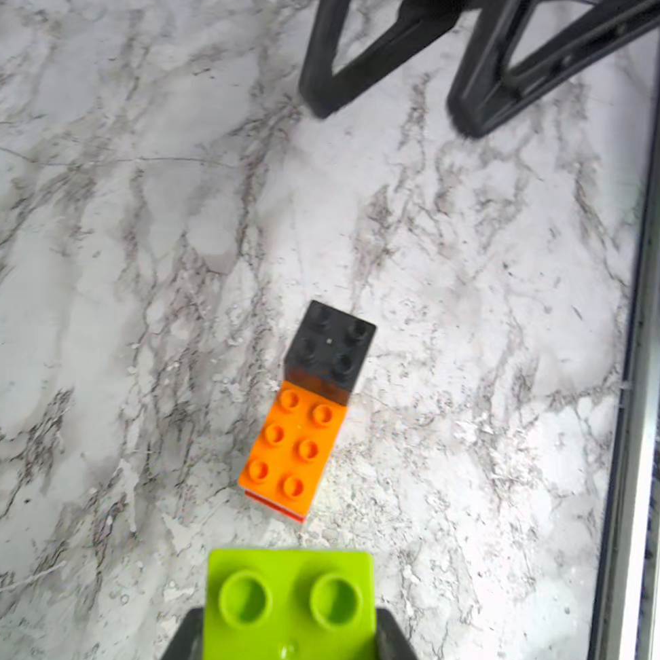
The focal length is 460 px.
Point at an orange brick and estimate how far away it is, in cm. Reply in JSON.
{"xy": [282, 472], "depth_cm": 19.2}
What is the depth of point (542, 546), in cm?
29.7
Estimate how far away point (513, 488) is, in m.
0.310
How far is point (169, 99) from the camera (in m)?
0.427
